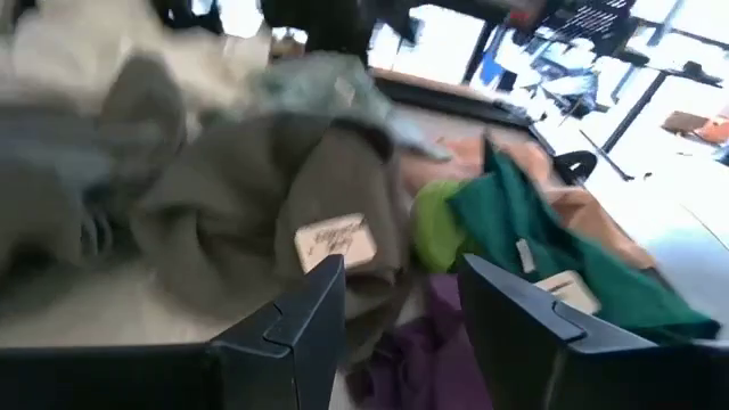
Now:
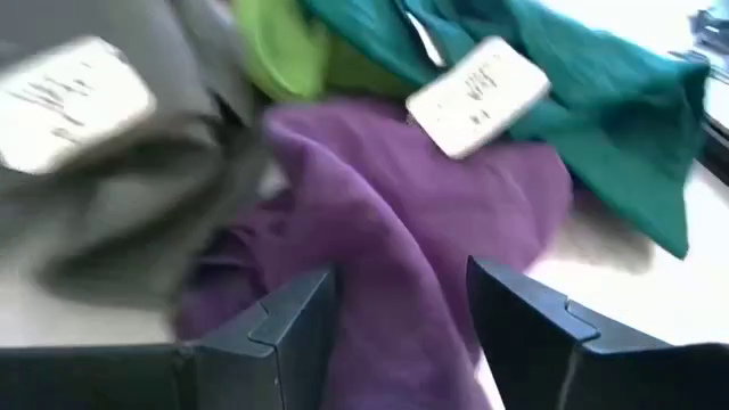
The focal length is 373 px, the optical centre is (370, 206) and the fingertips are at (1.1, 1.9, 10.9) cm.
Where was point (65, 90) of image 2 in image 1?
[337, 238]
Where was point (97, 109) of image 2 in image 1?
[346, 252]
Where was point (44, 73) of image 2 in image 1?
[332, 227]
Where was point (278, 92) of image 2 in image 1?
[431, 264]
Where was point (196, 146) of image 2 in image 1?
[387, 282]
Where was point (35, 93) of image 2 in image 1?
[325, 237]
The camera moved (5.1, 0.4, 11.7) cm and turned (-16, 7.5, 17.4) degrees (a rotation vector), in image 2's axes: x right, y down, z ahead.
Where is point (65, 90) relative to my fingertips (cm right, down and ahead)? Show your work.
In image 1: (337, 238)
Lens distortion: small
Corrected for the turn = (337, 238) rotated by (16, -7.5, -17.4) degrees = (282, 150)
Shift in x = 282 - 65 = 217 px
Pixels from centre = 282 - 370 = -88 px
Depth = (focal length * move right - pixels from centre * move ahead) / shift = (373 * 5.1 - (-88) * 11.7) / 217 = (1902.3 - (-1029.6)) / 217 = 2931.9 / 217 = 13.5 cm
Right of the camera ~ -11.2 cm
Down from the camera ~ -4.3 cm
From the fingertips = (right, down, depth) - fingertips = (-11.2, -4.3, 13.5) - (1.1, 1.9, 10.9) = (-12.3, -6.2, 2.6) cm
Would the fingertips close on that exact spot? no
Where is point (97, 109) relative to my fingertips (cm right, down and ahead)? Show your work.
In image 1: (346, 252)
Lens distortion: small
Corrected for the turn = (346, 252) rotated by (16, -7.5, -17.4) degrees = (296, 161)
Shift in x = 296 - 97 = 199 px
Pixels from centre = 296 - 370 = -74 px
Depth = (focal length * move right - pixels from centre * move ahead) / shift = (373 * 5.1 - (-74) * 11.7) / 199 = (1902.3 - (-865.8)) / 199 = 2768.1 / 199 = 13.9 cm
Right of the camera ~ -10.3 cm
Down from the camera ~ -3.7 cm
From the fingertips = (right, down, depth) - fingertips = (-10.3, -3.7, 13.9) - (1.1, 1.9, 10.9) = (-11.4, -5.6, 3.0) cm
Would the fingertips close on that exact spot? no
